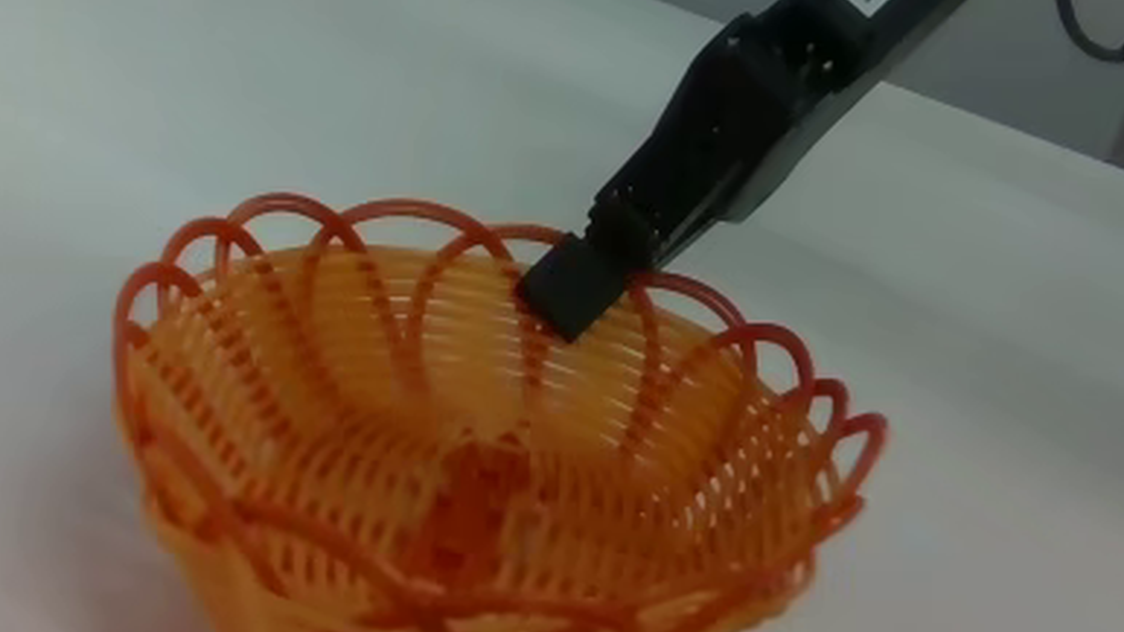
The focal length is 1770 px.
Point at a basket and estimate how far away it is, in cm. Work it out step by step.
Pixel: (289, 604)
Edges: (113, 364), (779, 612)
Size in the image = √((779 − 113)² + (612 − 364)²) = 711 px
Actual size ≈ 12.1 cm
Distance from the camera = focal length × actual size ÷ size in the image = 1770 × 12.1 ÷ 711 = 30.1 cm
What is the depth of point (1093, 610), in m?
0.410
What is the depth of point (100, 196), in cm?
48.9
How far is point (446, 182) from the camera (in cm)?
56.5
